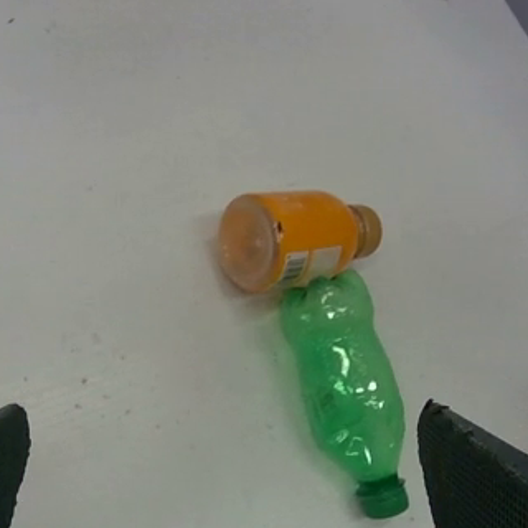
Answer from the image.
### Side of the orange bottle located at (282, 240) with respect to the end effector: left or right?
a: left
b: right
b

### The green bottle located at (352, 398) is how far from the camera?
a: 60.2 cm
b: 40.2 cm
b

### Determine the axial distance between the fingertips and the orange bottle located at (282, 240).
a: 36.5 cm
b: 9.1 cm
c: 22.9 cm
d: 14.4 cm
c

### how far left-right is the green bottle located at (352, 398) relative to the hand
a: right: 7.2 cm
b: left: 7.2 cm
a

